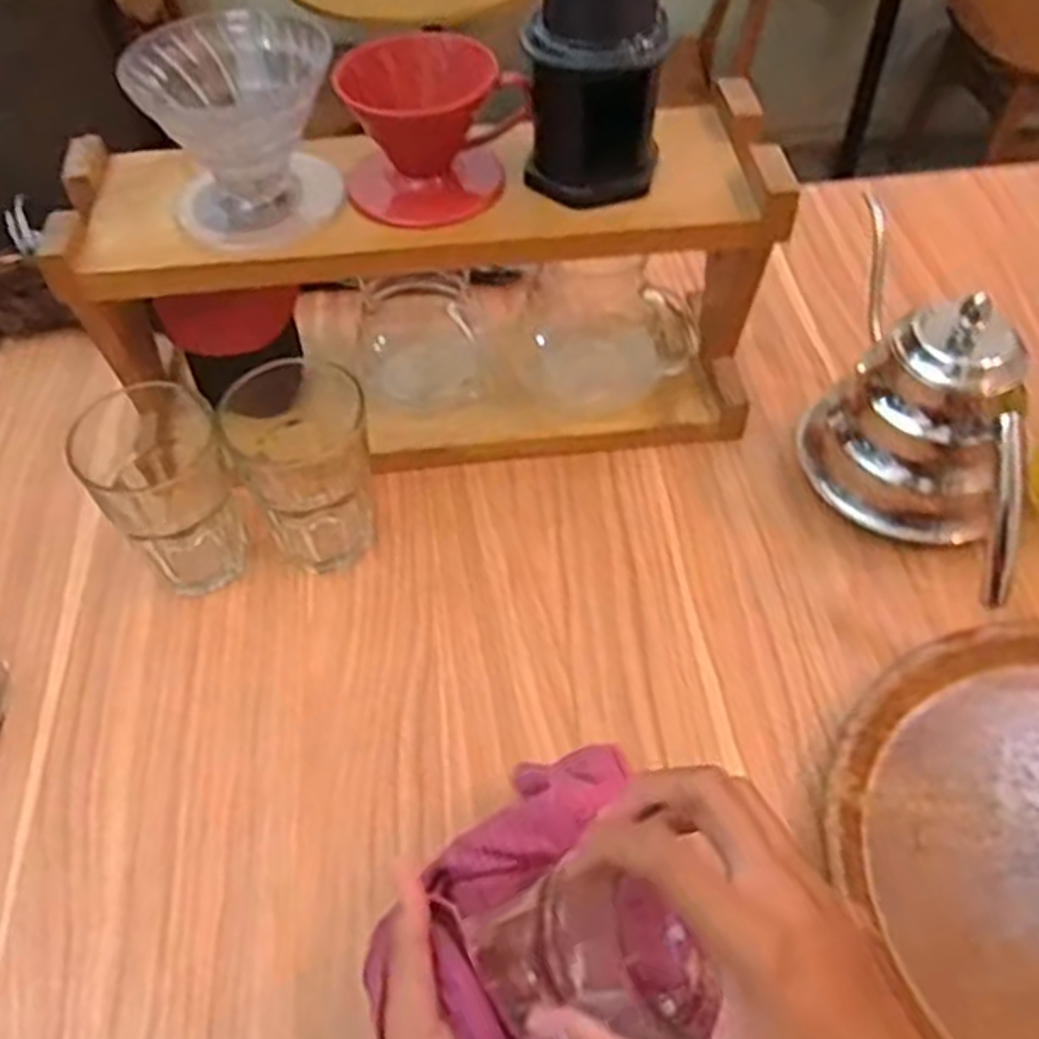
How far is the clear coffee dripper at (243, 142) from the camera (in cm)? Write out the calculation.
Edge pixels: (231, 8), (231, 247)
Real span ≈ 14.2 cm
Span in pixels = 247 - 8 = 239 px
Focal length ≈ 960 px
Depth = focal length * real span / span in pixels = 960 * 14.2 / 239 = 57.0 cm
